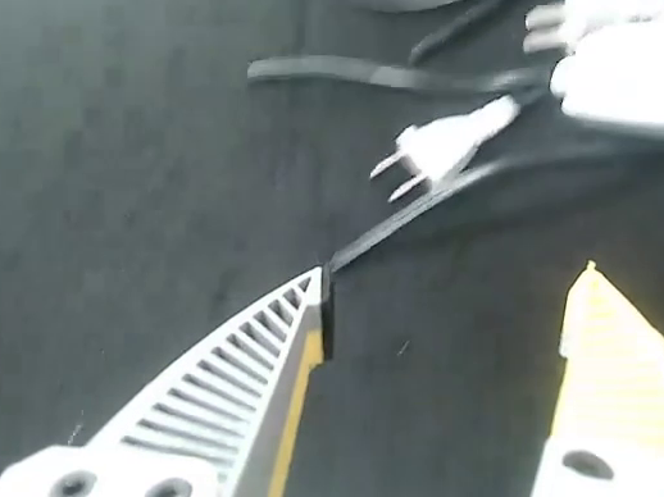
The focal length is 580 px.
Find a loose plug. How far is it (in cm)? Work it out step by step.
Position in the image: (441, 145)
Edges: (433, 121), (463, 168)
Size in pixels = sqrt((463 - 433)^2 + (168 - 121)^2) = 56 px
Real size ≈ 2.0 cm
Distance = focal length * real size / size in pixels = 580 * 2.0 / 56 = 20.7 cm
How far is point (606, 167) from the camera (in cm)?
19.1
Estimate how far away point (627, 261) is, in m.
0.174
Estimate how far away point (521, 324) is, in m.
0.171
